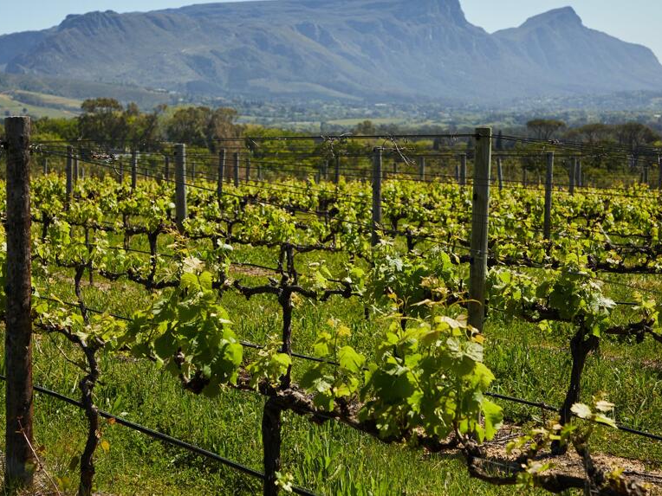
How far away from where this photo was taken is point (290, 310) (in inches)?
312

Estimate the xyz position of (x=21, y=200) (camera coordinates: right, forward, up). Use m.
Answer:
(-2.14, 5.29, 0.33)

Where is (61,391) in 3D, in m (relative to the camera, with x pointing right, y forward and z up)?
(-2.67, 7.57, -1.42)

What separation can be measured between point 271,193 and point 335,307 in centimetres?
956

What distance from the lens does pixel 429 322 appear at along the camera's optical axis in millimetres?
4131

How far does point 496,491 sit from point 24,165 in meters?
4.14

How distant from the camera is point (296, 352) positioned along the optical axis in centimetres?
897

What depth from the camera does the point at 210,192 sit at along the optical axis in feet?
61.7

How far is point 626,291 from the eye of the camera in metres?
13.2

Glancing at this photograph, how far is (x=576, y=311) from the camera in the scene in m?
6.48

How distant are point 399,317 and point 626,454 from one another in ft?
12.5

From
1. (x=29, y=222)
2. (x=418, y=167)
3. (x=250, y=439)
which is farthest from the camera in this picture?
(x=418, y=167)

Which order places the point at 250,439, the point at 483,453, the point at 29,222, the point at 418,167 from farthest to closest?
the point at 418,167
the point at 250,439
the point at 29,222
the point at 483,453

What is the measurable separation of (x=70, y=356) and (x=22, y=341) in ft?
10.7

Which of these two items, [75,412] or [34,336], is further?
[34,336]

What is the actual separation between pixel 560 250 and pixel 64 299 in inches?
284

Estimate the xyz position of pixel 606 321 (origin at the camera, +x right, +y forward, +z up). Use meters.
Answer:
(2.30, 6.46, -0.61)

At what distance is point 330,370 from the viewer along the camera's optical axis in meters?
4.57

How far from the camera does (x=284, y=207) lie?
1505 centimetres

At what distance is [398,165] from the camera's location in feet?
151

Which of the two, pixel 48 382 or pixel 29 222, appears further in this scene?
pixel 48 382

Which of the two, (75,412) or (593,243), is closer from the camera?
(75,412)

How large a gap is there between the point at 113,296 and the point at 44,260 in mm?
1694
